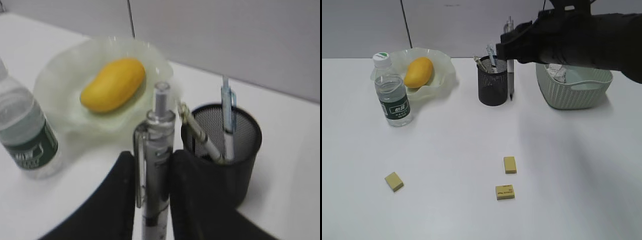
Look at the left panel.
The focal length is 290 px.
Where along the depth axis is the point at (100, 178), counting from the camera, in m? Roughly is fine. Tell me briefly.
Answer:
The distance between the lens and the point at (100, 178) is 0.39 m.
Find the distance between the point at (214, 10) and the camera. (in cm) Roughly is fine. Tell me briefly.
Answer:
From where the picture was taken, the point at (214, 10) is about 43 cm away.
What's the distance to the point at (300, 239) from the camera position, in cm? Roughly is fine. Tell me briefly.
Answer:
Relative to the camera, the point at (300, 239) sits at a depth of 32 cm.
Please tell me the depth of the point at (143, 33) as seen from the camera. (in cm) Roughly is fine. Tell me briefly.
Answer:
Relative to the camera, the point at (143, 33) sits at a depth of 54 cm.
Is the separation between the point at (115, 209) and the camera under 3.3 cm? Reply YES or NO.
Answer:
NO.
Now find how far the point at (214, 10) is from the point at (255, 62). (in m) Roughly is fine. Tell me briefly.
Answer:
The straight-line distance between the point at (255, 62) and the point at (214, 10) is 0.10 m.
